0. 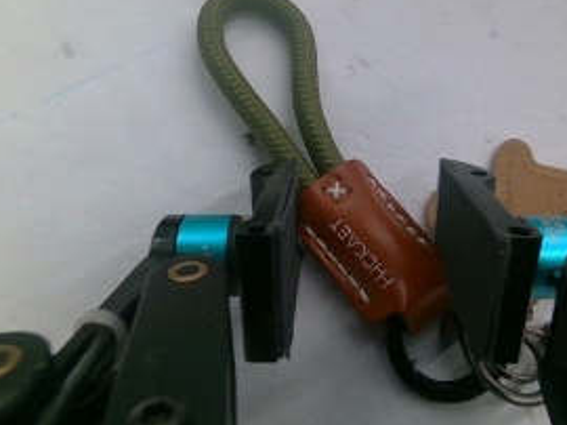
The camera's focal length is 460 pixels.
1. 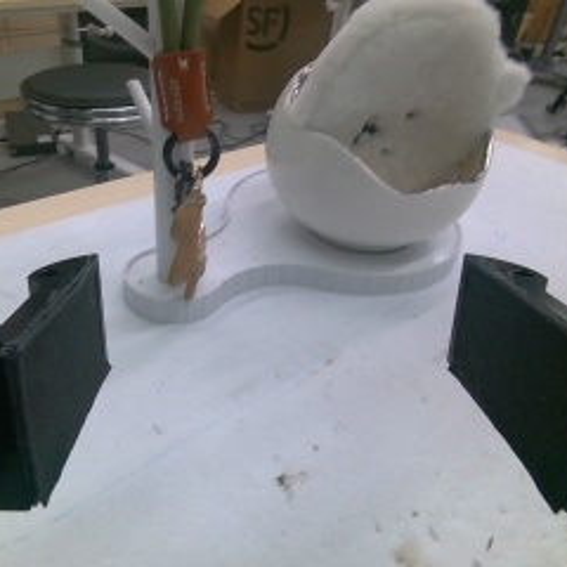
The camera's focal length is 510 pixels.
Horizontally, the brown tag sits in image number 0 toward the right.
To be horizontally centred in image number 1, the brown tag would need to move right.
